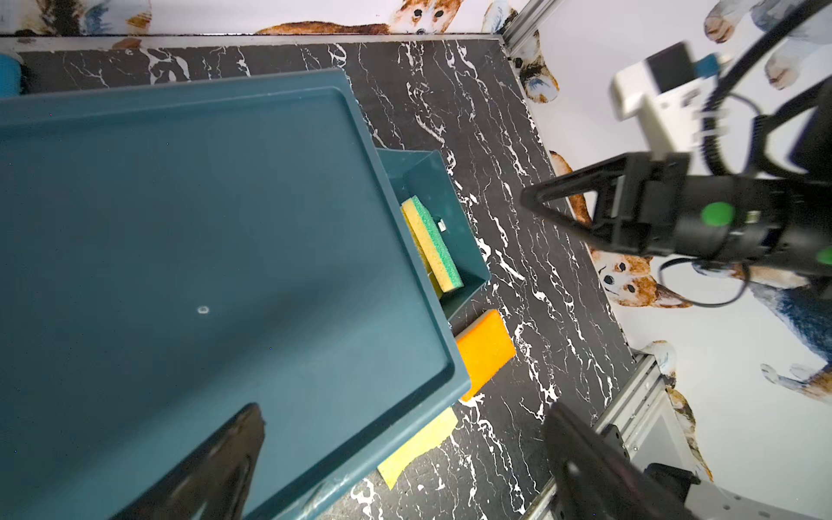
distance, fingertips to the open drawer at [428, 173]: 14 in
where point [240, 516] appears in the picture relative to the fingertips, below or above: below
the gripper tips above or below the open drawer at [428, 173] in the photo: below
